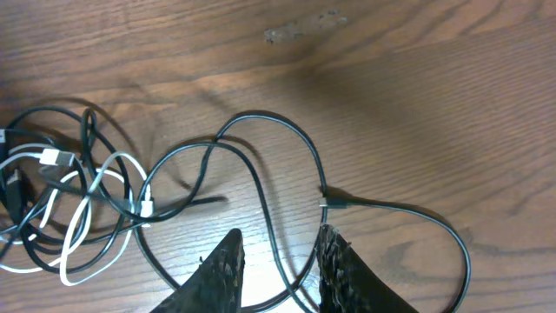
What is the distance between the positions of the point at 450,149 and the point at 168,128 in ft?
0.892

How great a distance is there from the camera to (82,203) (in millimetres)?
257

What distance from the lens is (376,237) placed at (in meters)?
0.268

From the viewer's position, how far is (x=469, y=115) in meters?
0.272

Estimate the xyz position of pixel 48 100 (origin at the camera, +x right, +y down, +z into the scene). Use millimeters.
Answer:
(-219, -53, 269)

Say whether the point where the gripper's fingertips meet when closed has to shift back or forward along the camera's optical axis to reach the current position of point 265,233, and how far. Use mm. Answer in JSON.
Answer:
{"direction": "forward", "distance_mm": 173}

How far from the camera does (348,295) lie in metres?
0.060

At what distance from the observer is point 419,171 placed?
10.63 inches

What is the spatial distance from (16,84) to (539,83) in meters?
0.507

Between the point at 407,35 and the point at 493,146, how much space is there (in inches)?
5.38

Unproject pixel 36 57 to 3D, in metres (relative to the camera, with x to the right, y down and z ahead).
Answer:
(-0.231, -0.094, 0.270)

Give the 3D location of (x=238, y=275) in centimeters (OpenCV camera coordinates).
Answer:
(-1.1, 3.6, 8.4)

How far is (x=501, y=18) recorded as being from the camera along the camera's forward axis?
27.4 centimetres

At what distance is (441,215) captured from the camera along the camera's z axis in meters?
0.269

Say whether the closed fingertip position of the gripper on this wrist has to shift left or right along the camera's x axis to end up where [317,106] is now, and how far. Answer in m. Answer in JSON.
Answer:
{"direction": "right", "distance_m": 0.041}

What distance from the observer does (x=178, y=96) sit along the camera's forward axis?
270mm

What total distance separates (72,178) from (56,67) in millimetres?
109

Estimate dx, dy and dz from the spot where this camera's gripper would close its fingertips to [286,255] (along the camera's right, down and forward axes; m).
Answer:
(0.010, 0.060, 0.173)

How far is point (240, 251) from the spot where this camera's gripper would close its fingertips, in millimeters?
15

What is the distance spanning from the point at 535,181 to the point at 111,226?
41.0 centimetres

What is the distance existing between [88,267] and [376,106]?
31.5 cm

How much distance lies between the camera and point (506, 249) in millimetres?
269
